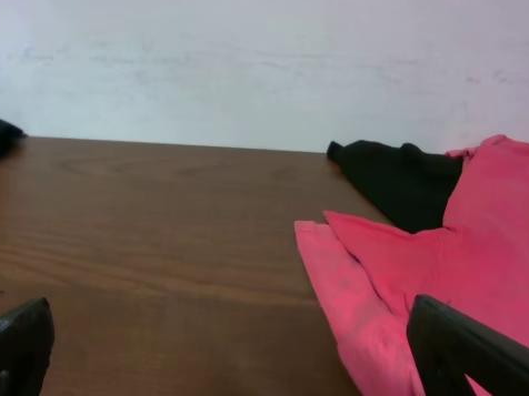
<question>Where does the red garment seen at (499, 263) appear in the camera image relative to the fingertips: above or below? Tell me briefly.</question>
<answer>In the camera image, the red garment seen at (499, 263) is above the fingertips.</answer>
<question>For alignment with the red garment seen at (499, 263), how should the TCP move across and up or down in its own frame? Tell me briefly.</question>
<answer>You'd move 256 mm right and 128 mm down.</answer>
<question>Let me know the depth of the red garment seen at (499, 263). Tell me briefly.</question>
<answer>About 338 mm.</answer>
